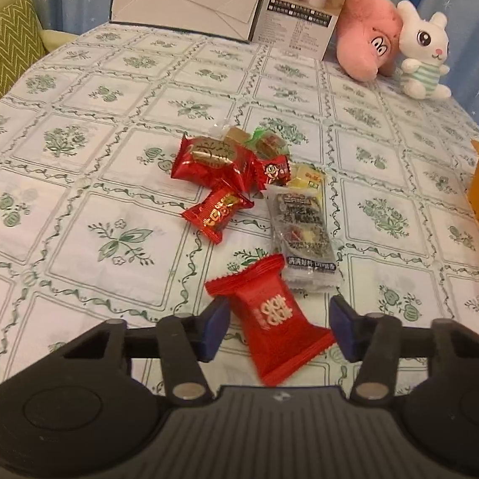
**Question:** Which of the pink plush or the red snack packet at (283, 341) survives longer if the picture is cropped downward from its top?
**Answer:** the red snack packet

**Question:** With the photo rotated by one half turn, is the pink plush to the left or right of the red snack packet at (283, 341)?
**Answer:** left

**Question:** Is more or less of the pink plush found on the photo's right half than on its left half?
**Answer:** more

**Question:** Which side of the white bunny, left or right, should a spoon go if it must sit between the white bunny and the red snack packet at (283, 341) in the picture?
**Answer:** left

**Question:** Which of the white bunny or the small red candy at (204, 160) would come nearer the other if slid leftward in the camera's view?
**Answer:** the white bunny

